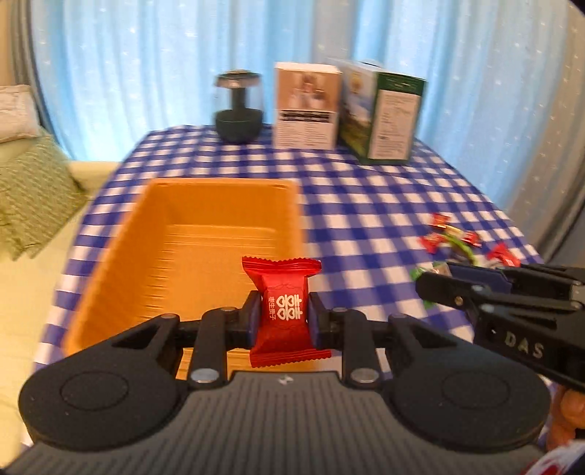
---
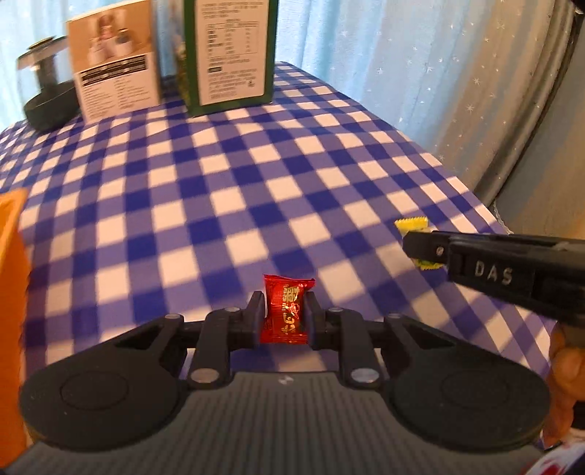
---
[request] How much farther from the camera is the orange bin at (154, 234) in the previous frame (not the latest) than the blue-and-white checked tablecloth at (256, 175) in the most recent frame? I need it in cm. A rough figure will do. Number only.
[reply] 7
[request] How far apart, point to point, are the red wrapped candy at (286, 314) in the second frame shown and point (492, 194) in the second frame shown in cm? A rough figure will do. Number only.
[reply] 122
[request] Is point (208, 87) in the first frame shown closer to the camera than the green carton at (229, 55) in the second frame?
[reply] no
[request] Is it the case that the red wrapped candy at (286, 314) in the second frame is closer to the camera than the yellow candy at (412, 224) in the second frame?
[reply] yes
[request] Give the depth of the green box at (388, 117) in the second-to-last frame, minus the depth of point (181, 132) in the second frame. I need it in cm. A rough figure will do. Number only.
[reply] 17
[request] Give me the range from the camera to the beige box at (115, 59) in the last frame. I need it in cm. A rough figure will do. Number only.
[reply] 28
